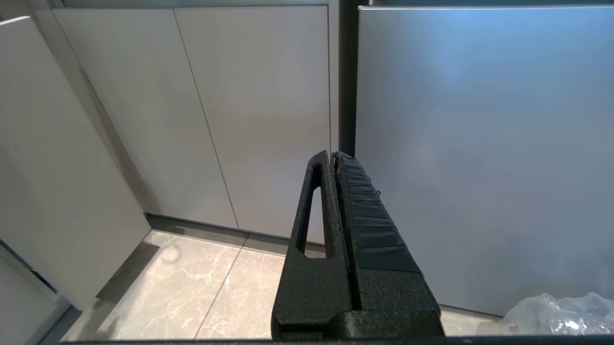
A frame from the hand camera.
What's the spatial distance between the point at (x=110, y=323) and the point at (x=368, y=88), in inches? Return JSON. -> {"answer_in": 37.1}
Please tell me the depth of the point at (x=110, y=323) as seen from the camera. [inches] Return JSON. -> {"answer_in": 34.2}
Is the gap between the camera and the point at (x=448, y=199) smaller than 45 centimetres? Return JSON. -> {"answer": false}
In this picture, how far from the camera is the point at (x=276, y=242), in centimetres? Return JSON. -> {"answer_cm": 103.0}
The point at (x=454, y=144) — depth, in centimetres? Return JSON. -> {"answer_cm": 52.5}
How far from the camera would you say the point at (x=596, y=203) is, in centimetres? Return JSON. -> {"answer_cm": 51.9}
